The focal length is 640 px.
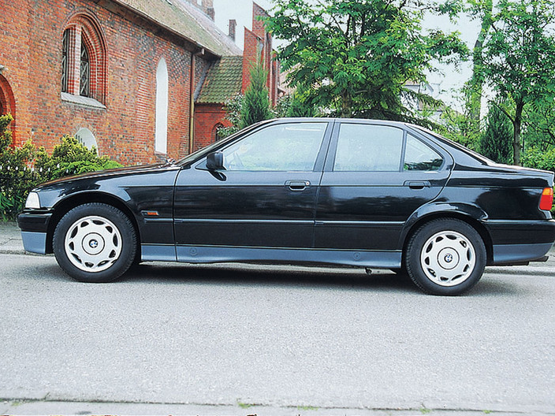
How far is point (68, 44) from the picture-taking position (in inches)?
847

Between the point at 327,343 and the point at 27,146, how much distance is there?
897 centimetres

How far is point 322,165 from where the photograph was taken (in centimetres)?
647

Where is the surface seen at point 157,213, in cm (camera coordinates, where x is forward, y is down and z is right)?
(640, 5, -119)

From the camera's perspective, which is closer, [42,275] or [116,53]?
[42,275]

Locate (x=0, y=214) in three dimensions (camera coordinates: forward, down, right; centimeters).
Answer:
(1130, 12, -484)

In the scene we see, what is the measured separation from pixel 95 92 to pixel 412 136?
60.2 feet

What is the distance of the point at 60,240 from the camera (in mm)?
6444

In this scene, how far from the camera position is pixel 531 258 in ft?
21.0

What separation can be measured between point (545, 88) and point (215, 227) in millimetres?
8090

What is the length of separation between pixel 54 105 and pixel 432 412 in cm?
1844

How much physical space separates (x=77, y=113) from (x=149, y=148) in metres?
5.70

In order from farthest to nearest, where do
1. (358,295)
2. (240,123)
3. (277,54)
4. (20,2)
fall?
(240,123)
(20,2)
(277,54)
(358,295)

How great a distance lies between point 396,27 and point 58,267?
26.6ft

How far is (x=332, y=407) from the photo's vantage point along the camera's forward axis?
10.8 ft

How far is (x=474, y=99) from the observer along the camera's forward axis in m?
14.5

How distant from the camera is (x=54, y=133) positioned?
19.5m

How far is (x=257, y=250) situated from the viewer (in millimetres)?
6370

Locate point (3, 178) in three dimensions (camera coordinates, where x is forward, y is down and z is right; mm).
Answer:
(11229, -514, -4760)

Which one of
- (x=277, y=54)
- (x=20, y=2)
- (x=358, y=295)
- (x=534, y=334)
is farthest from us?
(x=20, y=2)

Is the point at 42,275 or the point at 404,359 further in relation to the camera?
the point at 42,275

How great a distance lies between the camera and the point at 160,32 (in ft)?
88.0

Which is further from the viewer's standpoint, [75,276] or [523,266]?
[523,266]
